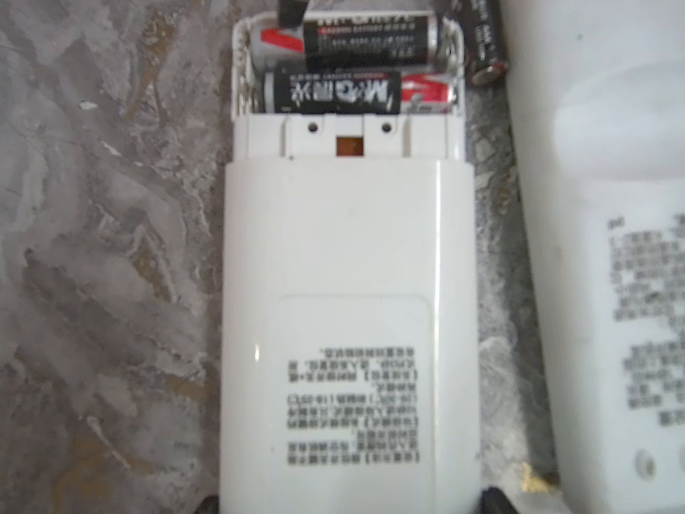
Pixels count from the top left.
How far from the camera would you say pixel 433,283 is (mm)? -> 87 mm
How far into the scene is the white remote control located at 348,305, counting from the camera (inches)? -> 3.4 in
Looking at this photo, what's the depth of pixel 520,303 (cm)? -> 10.3 cm
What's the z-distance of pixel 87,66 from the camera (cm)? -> 11.1 cm
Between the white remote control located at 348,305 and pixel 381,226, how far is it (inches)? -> 0.6 in
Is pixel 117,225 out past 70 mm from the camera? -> Yes
